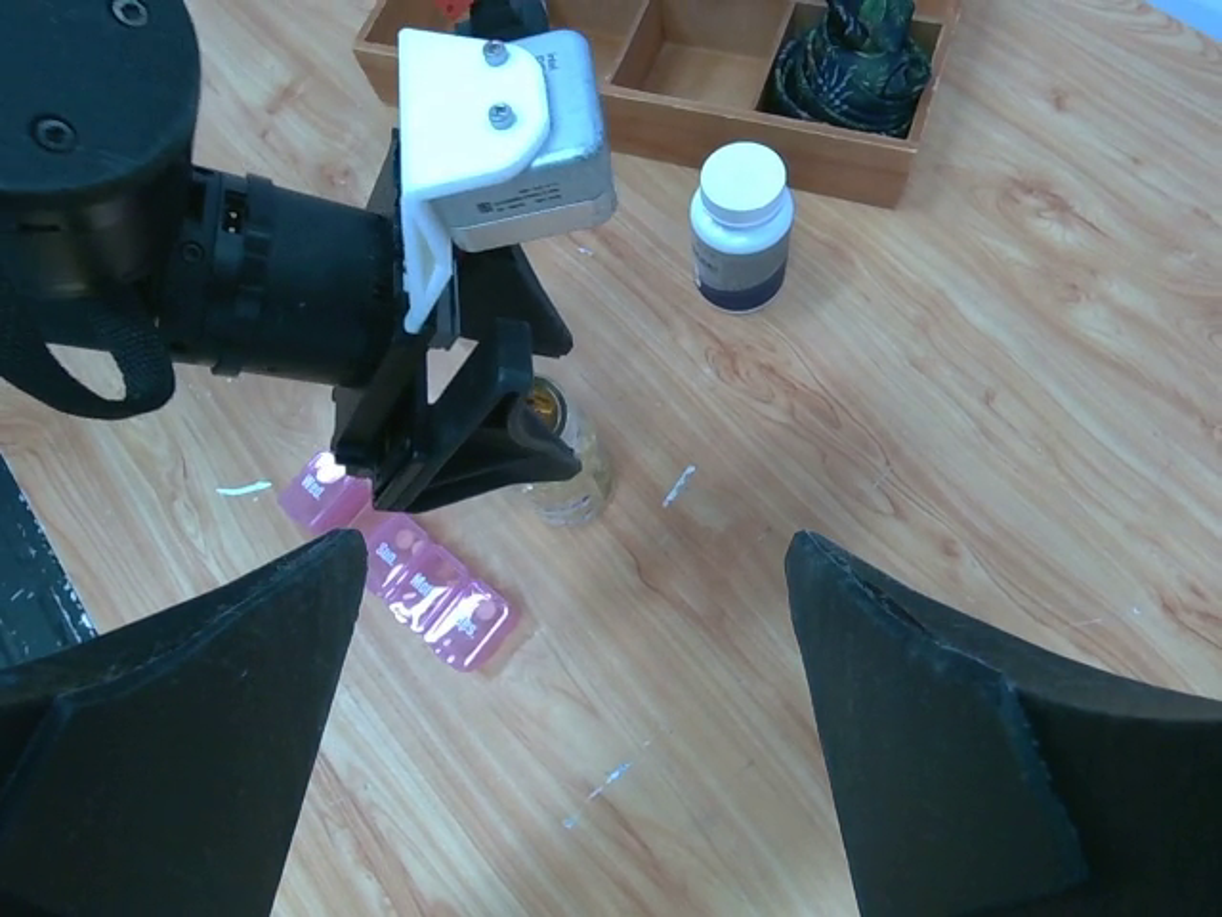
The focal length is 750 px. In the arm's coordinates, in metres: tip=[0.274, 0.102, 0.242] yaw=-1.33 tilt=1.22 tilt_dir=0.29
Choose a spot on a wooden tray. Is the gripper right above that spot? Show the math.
Wooden tray: pixel (684, 65)
Going straight down, the gripper lands at: (650, 653)
Error right in the image ≈ 0.028 m
Error up in the image ≈ 0.363 m
Image right, in the arm's axes = (cos(yaw), sin(yaw)) = (cos(-1.33), sin(-1.33)) = (0.238, -0.971)
Image up, in the arm's axes = (-sin(yaw), cos(yaw)) = (0.971, 0.238)
Move = error right * image right + error up * image up = 0.028 * (0.238, -0.971) + 0.363 * (0.971, 0.238) = (0.359, 0.059) m
Target = tip + move = (0.274, 0.102) + (0.359, 0.059) = (0.633, 0.161) m
Distance to move = sqrt(0.359^2 + 0.059^2) = 0.364 m
Lined up (within 0.02 m)? 0.364 >= 0.02, so no
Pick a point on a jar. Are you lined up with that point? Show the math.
Jar: pixel (745, 199)
Going straight down, the gripper lands at: (650, 653)
Error right in the image ≈ 0.052 m
Error up in the image ≈ 0.192 m
Image right, in the arm's axes = (cos(yaw), sin(yaw)) = (cos(-1.33), sin(-1.33)) = (0.238, -0.971)
Image up, in the arm's axes = (-sin(yaw), cos(yaw)) = (0.971, 0.238)
Move = error right * image right + error up * image up = 0.052 * (0.238, -0.971) + 0.192 * (0.971, 0.238) = (0.199, -0.005) m
Target = tip + move = (0.274, 0.102) + (0.199, -0.005) = (0.473, 0.097) m
Distance to move = sqrt(0.199^2 + (-0.005)^2) = 0.199 m
Lined up (within 0.02 m)? 0.199 >= 0.02, so no
